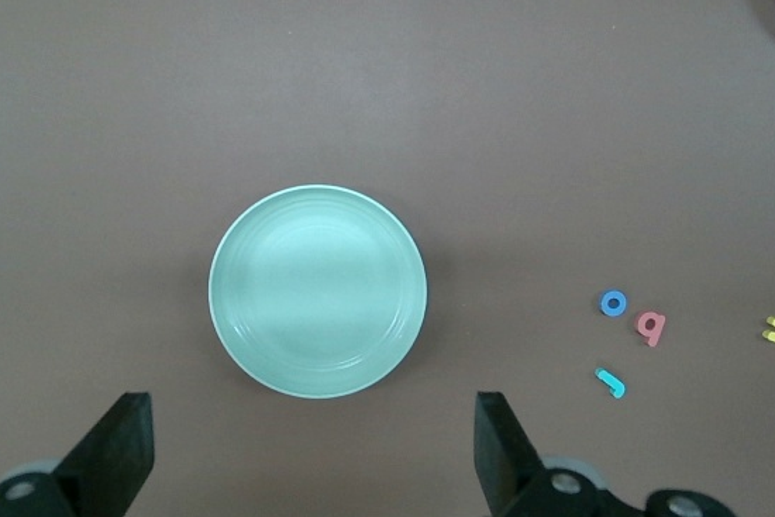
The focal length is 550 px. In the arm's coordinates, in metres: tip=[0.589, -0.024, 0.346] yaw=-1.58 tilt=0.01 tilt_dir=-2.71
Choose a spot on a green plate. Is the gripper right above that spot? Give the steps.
Green plate: at (317, 292)
Where the gripper would land: (337, 227)
Error right in the picture ~ -0.019 m
Error up in the picture ~ -0.061 m
Picture right, in the arm's axes = (cos(yaw), sin(yaw)) = (cos(-1.58), sin(-1.58)) = (-0.009, -1.000)
Picture up, in the arm's axes = (-sin(yaw), cos(yaw)) = (1.000, -0.009)
Move = error right * picture right + error up * picture up = -0.019 * (-0.009, -1.000) + (-0.061) * (1.000, -0.009) = (-0.061, 0.020) m
Target = tip + move = (0.589, -0.024) + (-0.061, 0.020) = (0.528, -0.004) m
Length of the move = sqrt((-0.061)**2 + 0.020**2) = 0.064 m
Lined up (within 0.02 m)? 0.064 >= 0.02, so no
